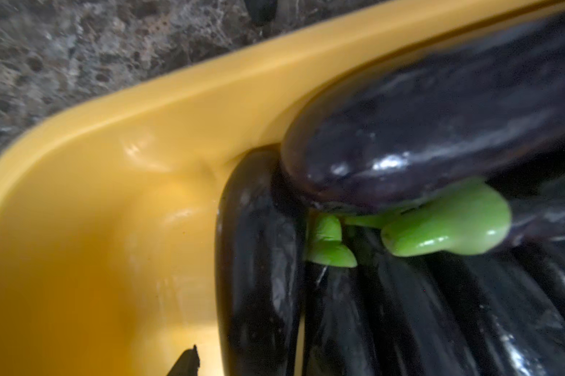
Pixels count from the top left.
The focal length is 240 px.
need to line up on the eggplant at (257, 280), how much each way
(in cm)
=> right: 0.3 centimeters and up: 3.3 centimeters
